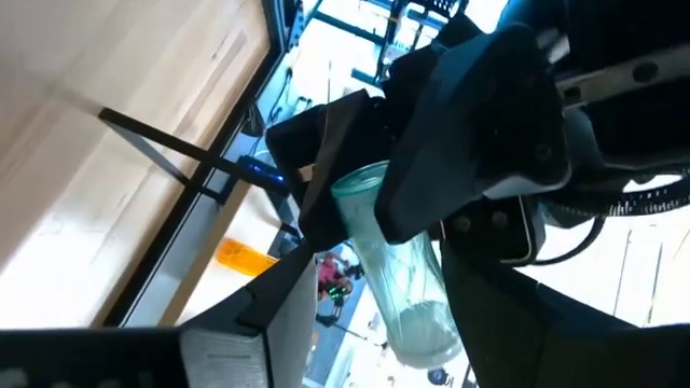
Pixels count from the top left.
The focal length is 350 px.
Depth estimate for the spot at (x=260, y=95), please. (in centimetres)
Its depth is about 55.5 cm.
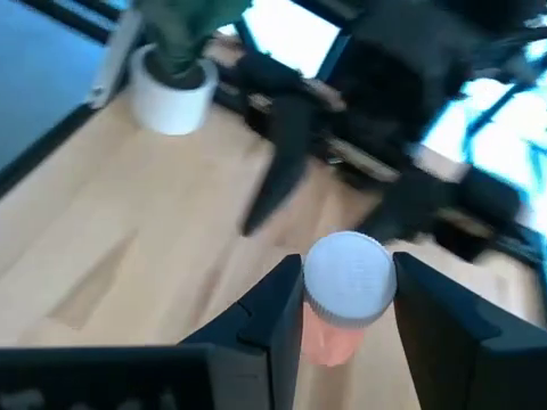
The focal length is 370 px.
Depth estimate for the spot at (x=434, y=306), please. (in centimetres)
Its depth is about 7.1 cm.
